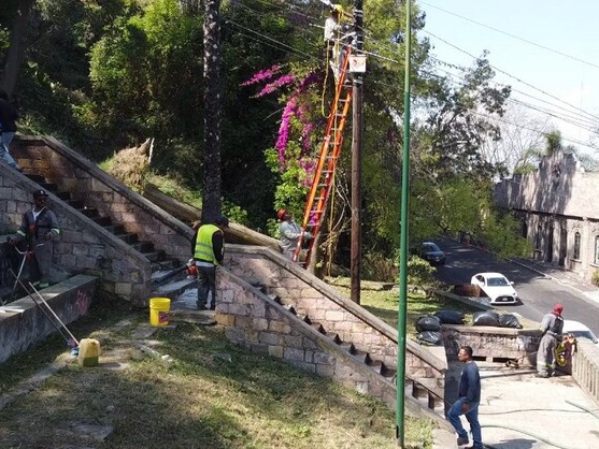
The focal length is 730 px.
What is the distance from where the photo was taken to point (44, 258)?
40.5 ft

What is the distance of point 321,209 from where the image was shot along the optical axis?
1866 cm

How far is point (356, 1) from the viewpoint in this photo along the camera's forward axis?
55.1ft

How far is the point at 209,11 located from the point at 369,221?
1153cm

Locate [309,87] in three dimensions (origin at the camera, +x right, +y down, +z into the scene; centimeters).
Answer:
(30, -423, 2242)

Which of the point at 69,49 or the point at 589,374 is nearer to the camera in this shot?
the point at 589,374

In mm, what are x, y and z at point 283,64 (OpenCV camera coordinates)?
(-521, -5177, 23574)

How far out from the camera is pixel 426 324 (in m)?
16.2

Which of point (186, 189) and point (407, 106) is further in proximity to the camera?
point (186, 189)

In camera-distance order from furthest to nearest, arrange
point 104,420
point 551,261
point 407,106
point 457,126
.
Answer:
point 551,261 → point 457,126 → point 407,106 → point 104,420

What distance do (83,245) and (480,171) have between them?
101 ft

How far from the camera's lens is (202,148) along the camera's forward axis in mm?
25258

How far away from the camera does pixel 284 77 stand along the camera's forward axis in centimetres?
2292

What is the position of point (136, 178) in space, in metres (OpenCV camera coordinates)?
(-4.29, -1.20, 19.15)

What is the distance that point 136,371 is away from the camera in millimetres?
9452

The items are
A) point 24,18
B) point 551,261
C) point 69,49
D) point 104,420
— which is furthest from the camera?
point 551,261

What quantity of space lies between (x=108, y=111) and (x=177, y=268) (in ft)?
43.7

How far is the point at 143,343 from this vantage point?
34.8 ft

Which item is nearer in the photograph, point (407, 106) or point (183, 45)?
point (407, 106)

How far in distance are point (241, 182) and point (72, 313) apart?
48.0 feet

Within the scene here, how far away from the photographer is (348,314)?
42.7 feet

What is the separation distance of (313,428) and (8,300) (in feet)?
17.2

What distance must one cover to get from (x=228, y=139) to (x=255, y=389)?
16.6 meters
